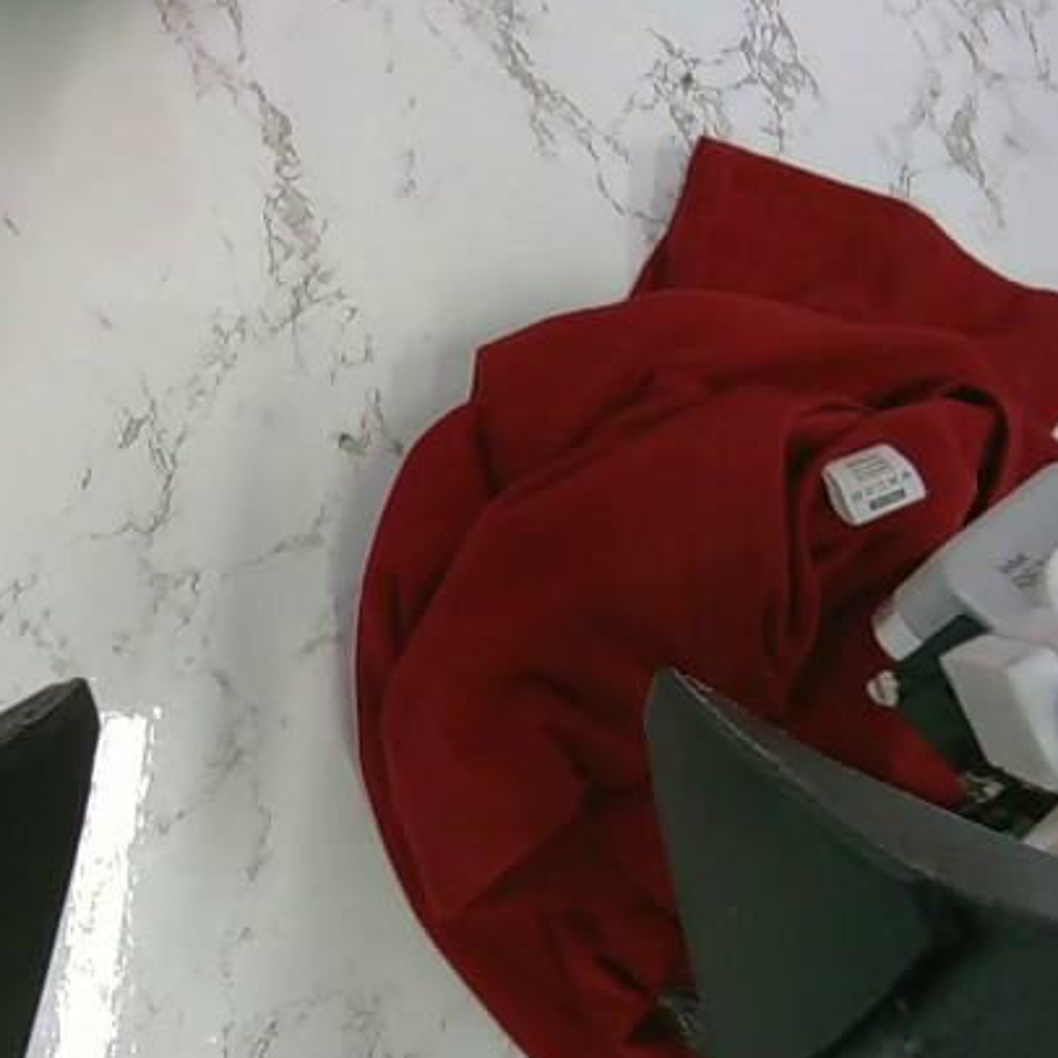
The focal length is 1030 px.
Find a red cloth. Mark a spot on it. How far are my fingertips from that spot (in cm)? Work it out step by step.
Where the fingertips would meet: pixel (366, 705), depth: about 14.9 cm
Red cloth: pixel (613, 519), depth: about 27.4 cm
Ahead = object depth - fingertip depth = 27.4 - 14.9 = 12.5 cm
Right of the fingertips: about 6.5 cm
Down from the fingertips: about -3.4 cm
Straight-line distance = sqrt(ahead^2 + right^2 + down^2) = sqrt(12.5^2 + 6.5^2 + (-3.4)^2) = 14.5 cm
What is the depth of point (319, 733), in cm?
32.7
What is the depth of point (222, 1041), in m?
0.309
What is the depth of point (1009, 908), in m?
0.067
